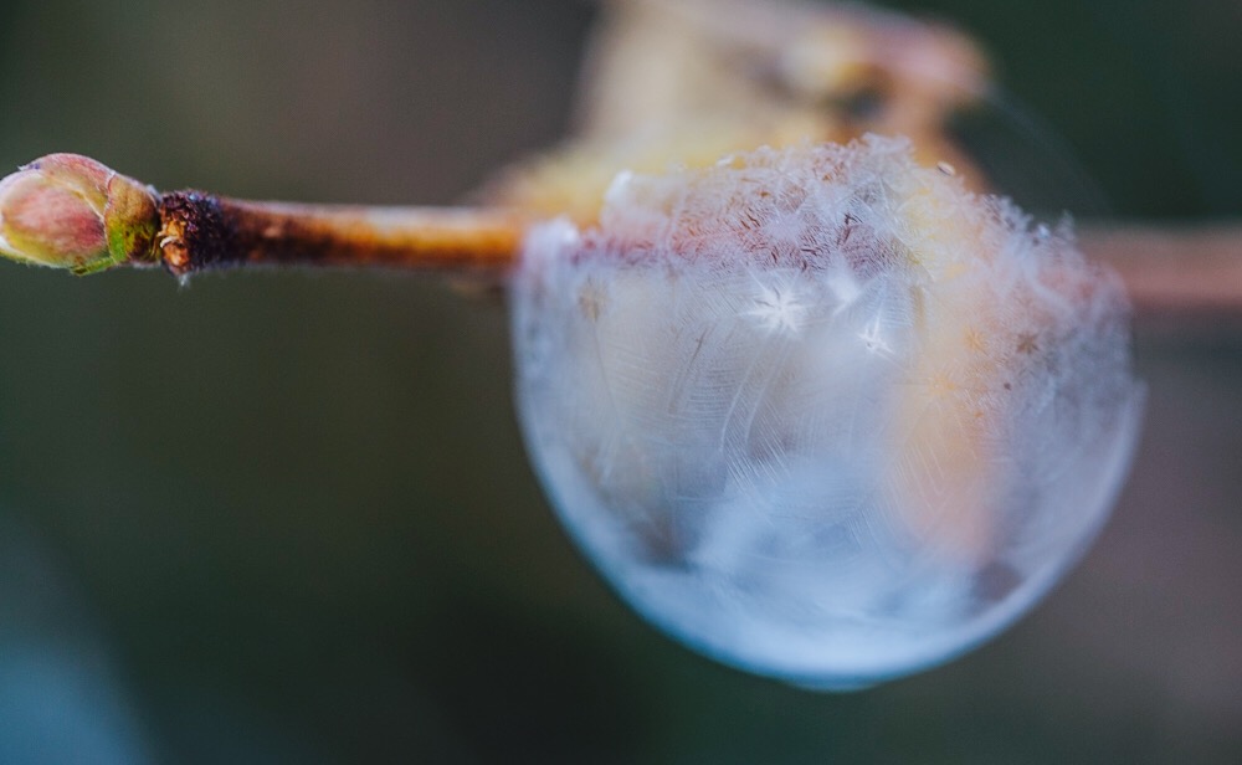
[INFO] depth to the spherical ice dome: 2.7 inches
[INFO] depth at the thin twig near column 332, row 236: 2.7 inches
[INFO] the point at column 851, row 374 distance from viewpoint: 2.7 inches
[INFO] depth of the point at column 742, row 376: 2.7 inches
[INFO] dist the thin twig near column 332, row 236 to the point at column 958, row 231: 1.2 inches
[INFO] the point at column 550, row 283 camera distance: 3.0 inches
[INFO] distance from the point at column 851, row 374 to the point at column 550, row 283: 0.7 inches
[INFO] the point at column 958, row 231 distance to camera: 2.8 inches
